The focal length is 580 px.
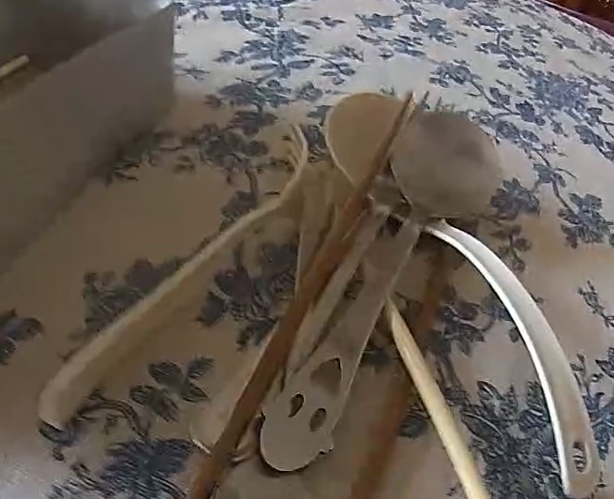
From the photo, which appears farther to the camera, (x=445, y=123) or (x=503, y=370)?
(x=445, y=123)

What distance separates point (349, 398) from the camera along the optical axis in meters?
0.161

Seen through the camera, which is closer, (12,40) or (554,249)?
(554,249)

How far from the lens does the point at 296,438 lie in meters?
0.146

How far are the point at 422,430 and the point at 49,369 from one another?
0.109 metres

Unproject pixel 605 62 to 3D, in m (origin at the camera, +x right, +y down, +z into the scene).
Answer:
(0.280, -0.191, 0.477)

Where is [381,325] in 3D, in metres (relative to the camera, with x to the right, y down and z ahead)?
(0.024, 0.024, 0.184)

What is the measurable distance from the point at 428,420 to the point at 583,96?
1.078 ft

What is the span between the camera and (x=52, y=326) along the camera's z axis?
16.2 cm

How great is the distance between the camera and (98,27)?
268mm

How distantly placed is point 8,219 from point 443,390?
149 millimetres

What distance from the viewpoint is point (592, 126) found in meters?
0.347

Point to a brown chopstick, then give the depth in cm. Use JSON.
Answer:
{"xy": [283, 334], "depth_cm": 16.3}

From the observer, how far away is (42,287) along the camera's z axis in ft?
0.569

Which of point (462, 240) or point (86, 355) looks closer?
point (86, 355)

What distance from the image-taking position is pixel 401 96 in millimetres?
310

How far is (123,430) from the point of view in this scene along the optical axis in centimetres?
14.1

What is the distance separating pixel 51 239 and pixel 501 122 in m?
0.243
